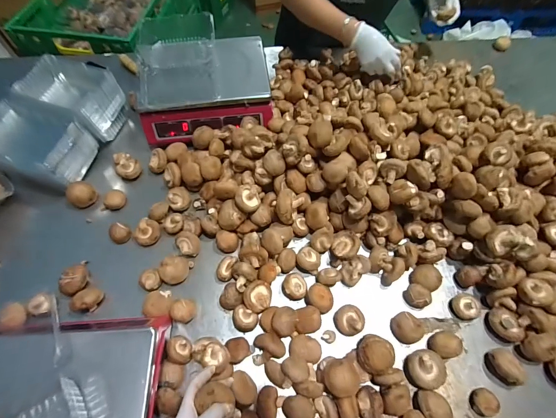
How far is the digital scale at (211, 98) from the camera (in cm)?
72.4
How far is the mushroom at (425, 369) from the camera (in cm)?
48.1
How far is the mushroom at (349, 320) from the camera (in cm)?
52.1
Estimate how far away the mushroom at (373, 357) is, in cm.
47.4
